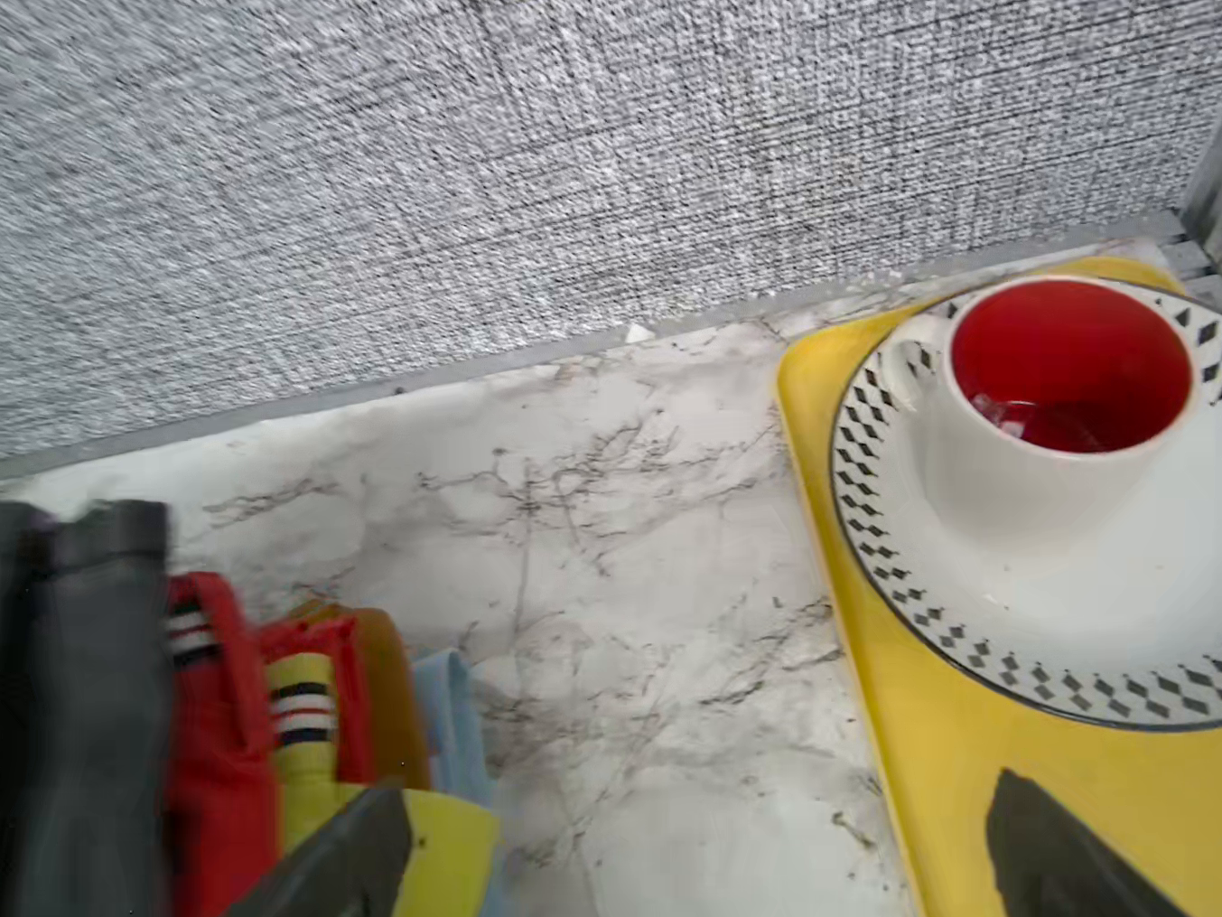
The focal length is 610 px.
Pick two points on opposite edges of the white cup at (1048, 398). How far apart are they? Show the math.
Real size ≈ 9.8 cm
Endpoints: (1008, 281), (1094, 527)
Apparent size = √((1094 − 1008)² + (527 − 281)²) = 261 px
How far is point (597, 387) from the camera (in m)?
0.399
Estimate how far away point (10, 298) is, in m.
0.381
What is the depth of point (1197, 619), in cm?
24.3
